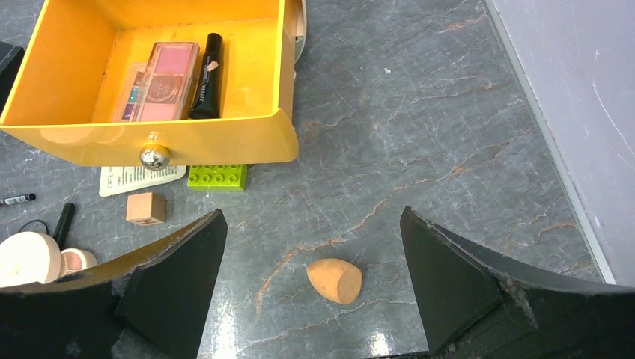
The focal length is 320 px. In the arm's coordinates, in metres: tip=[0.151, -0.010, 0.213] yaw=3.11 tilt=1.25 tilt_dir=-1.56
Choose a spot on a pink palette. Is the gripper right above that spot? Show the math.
Pink palette: at (168, 81)
Going straight down, the gripper lands at: (336, 262)
Gap right in the picture ~ -0.150 m
Gap up in the picture ~ 0.157 m
Picture right, in the arm's axes = (cos(yaw), sin(yaw)) = (cos(3.11), sin(3.11)) = (-1.000, 0.032)
Picture up, in the arm's axes = (-sin(yaw), cos(yaw)) = (-0.032, -1.000)
Move = gap right * picture right + gap up * picture up = -0.150 * (-1.000, 0.032) + 0.157 * (-0.032, -1.000) = (0.145, -0.162) m
New position = tip + move = (0.151, -0.010) + (0.145, -0.162) = (0.296, -0.172) m
Length of the move = sqrt(0.145**2 + (-0.162)**2) = 0.217 m
Lined up (within 0.02 m)? 0.217 >= 0.02, so no
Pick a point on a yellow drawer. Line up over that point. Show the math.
Yellow drawer: at (96, 35)
Going straight down, the gripper lands at: (336, 262)
Gap right in the picture ~ -0.234 m
Gap up in the picture ~ 0.217 m
Picture right, in the arm's axes = (cos(yaw), sin(yaw)) = (cos(3.11), sin(3.11)) = (-1.000, 0.032)
Picture up, in the arm's axes = (-sin(yaw), cos(yaw)) = (-0.032, -1.000)
Move = gap right * picture right + gap up * picture up = -0.234 * (-1.000, 0.032) + 0.217 * (-0.032, -1.000) = (0.227, -0.224) m
New position = tip + move = (0.151, -0.010) + (0.227, -0.224) = (0.378, -0.234) m
Length of the move = sqrt(0.227**2 + (-0.224)**2) = 0.319 m
Already lined up (within 0.02 m)? 0.319 >= 0.02, so no
